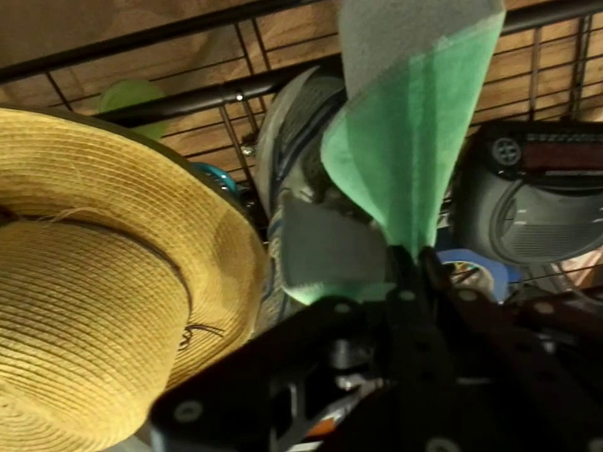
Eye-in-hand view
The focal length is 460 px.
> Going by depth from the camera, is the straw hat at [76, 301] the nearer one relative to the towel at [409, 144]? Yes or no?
No.
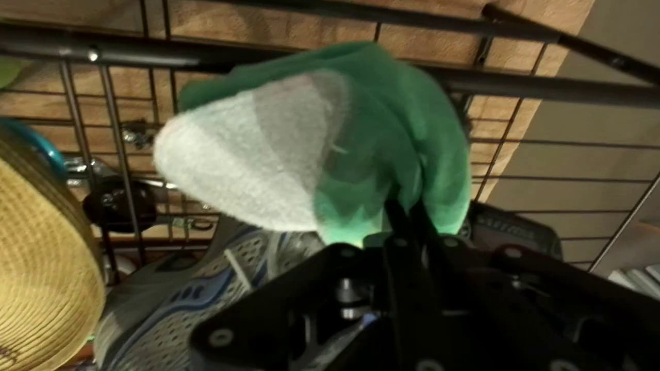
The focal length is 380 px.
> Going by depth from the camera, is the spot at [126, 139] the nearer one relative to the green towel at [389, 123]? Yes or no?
No.
